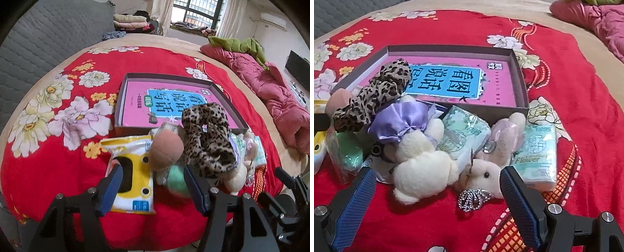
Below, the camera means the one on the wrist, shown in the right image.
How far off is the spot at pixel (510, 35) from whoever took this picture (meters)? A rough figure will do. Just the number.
0.55

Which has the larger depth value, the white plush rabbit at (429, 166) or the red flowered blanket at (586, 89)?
red flowered blanket

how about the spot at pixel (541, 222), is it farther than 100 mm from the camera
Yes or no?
no

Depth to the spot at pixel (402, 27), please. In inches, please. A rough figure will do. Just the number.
23

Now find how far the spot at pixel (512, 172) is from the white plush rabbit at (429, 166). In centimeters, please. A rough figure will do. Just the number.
8

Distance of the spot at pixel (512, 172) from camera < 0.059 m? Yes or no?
no

